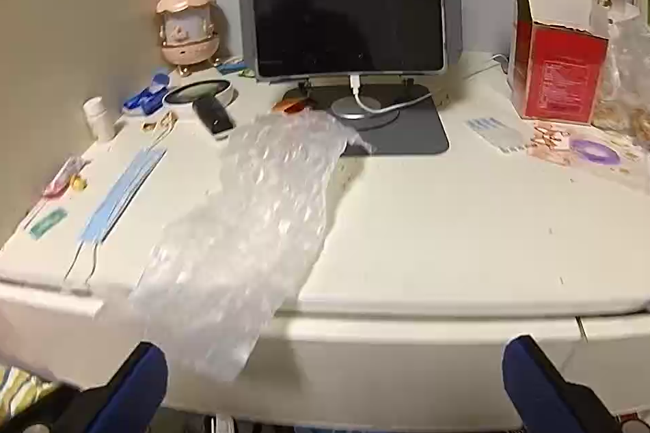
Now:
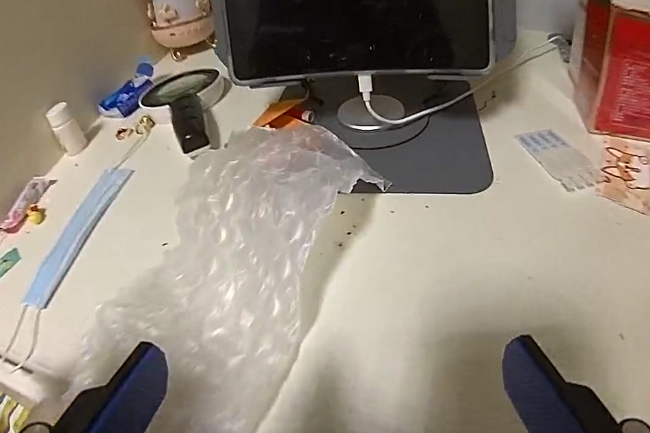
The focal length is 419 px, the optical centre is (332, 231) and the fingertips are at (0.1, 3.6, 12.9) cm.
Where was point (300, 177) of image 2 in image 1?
[319, 135]
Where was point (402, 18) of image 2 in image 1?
[381, 36]
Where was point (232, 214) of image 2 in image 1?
[268, 160]
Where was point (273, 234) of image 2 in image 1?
[302, 170]
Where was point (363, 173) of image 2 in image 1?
[359, 139]
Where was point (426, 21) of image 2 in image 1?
[398, 38]
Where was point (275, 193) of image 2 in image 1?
[302, 143]
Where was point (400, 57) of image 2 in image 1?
[379, 62]
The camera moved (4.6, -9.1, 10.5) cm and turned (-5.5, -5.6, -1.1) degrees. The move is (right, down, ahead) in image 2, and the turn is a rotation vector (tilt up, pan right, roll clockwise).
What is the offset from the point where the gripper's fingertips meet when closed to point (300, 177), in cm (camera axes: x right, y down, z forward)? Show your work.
Same point in image 1: (319, 135)
Lens distortion: small
Without the rotation = (319, 135) rotated by (5.5, 5.6, 1.1) degrees = (363, 91)
Shift in y = 91 − 177 = -86 px
Pixels from centre = 91 − 231 = -140 px
Depth = (focal length × move down − pixels from centre × move ahead) / shift = (419 × (-9.1) − (-140) × 10.5) / (-86) = (-3812.9 − (-1470)) / (-86) = -2342.9 / (-86) = 27.2 cm
Right of the camera = (x − centre x) × depth / focal length = (300 − 332) × 27.2 / 419 = -2.1 cm
Down from the camera = (y − centre y) × depth / focal length = (177 − 231) × 27.2 / 419 = -3.5 cm
From the fingertips = (right, down, depth) − fingertips = (-2.1, -3.5, 27.2) − (0.1, 3.6, 12.9) = (-2.2, -7.1, 14.3) cm
If I closed now, would that point be between the fingertips? no
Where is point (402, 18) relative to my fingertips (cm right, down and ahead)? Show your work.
Same point in image 1: (381, 36)
Lens distortion: too large to triangulate
Depth ≈ 29.2 cm
Right of the camera ≈ 5.5 cm
Down from the camera ≈ -16.5 cm
From the fingertips = (right, down, depth) − fingertips = (5.5, -16.5, 29.2) − (0.1, 3.6, 12.9) = (5.4, -20.1, 16.3) cm
If I closed now, would that point be between the fingertips? no
